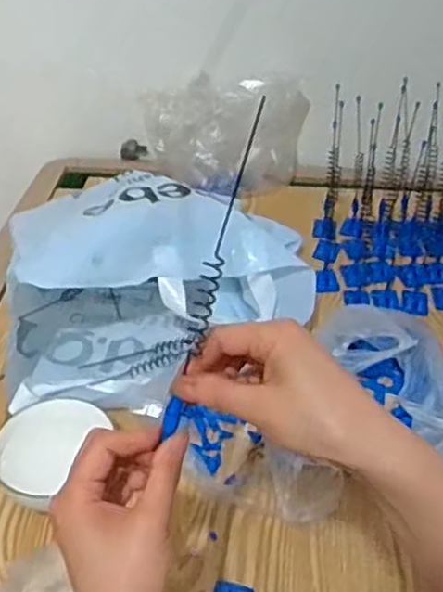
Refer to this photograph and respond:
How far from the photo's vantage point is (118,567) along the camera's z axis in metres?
0.384

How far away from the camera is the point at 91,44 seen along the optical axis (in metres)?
1.262

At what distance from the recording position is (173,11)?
122.0 centimetres

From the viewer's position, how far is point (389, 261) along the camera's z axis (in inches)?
39.33

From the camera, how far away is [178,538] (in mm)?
676

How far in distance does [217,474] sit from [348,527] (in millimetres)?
137

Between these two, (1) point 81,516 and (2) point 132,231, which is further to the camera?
(2) point 132,231

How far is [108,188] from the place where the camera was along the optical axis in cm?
90.2

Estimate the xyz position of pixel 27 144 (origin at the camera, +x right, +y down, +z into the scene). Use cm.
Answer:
(-36.5, -28.5, 132.2)

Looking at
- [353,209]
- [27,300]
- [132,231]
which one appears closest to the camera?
[132,231]

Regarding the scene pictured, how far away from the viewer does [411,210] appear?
1.008m

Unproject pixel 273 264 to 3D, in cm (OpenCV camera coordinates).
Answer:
(6.2, -3.7, 83.0)

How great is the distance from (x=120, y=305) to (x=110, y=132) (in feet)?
1.552

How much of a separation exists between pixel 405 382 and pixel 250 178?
48.7 centimetres

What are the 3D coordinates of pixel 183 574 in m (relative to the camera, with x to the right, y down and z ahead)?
(-0.034, 0.248, 0.651)

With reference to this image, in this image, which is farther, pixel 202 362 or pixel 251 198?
pixel 251 198

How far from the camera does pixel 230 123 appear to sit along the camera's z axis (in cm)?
108.7

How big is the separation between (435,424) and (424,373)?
0.066 m

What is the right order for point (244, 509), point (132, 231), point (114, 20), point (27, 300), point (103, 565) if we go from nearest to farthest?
point (103, 565)
point (244, 509)
point (132, 231)
point (27, 300)
point (114, 20)

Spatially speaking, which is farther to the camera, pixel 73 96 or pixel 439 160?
pixel 73 96

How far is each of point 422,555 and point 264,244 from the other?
0.504 metres

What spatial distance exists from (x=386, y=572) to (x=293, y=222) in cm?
55.8

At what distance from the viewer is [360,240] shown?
103.2 centimetres
